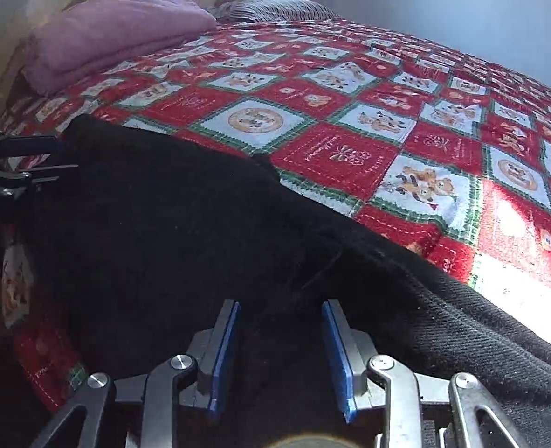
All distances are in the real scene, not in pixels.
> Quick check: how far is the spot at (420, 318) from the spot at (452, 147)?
It's about 22.4 centimetres.
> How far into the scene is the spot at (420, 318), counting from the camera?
Maybe 10.8 centimetres.
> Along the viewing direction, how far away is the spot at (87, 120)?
26.0 centimetres, roughly.
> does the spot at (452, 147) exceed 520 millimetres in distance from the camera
no
